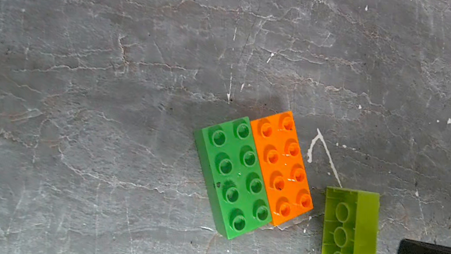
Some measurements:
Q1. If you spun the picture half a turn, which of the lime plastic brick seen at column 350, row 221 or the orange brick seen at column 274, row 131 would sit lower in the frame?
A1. the orange brick

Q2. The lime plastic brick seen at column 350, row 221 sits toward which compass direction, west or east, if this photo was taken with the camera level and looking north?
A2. east

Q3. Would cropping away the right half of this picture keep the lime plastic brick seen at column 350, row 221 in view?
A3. no

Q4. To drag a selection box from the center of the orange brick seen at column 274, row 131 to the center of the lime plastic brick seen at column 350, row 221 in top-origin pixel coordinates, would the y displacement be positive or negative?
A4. positive

